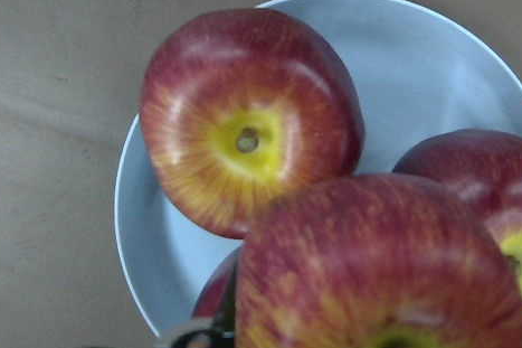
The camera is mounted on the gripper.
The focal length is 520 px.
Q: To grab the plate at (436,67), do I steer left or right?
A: right
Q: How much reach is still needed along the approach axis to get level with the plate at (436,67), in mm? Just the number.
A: 64
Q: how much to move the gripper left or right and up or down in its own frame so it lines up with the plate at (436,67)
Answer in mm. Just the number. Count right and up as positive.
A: 34, 64
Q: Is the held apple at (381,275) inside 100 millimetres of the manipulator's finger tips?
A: yes
